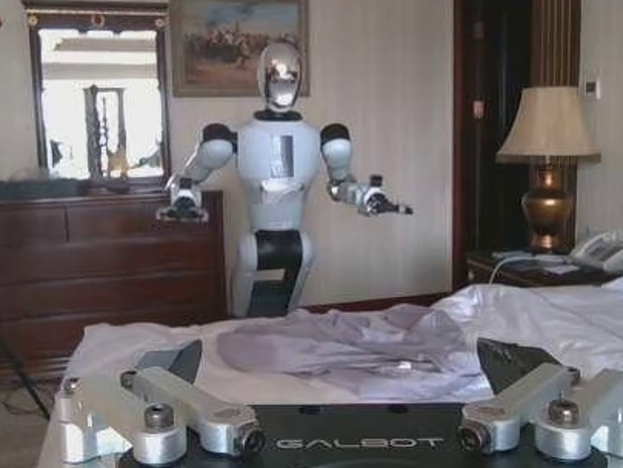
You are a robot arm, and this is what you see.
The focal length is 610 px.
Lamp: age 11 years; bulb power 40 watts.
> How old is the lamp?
11 years
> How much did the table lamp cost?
I can't tell the lamp's price from the photo.
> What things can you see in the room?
There is a humanoid robot, a bed with rumpled sheets, a dresser, a mirror, a framed picture, a lamp and a telephone.
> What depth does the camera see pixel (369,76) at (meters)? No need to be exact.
3.7 metres.
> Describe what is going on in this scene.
A white and silver humanoid robot stands on the far side of a bed with rumpled sheets, in what looks like a bedroom or hotel room. Behind it are a dark wooden dresser, a mirror and a framed picture, and a lamp and telephone sit on a table to the right. A gripper labelled GALBOT is visible at the bottom of the view.
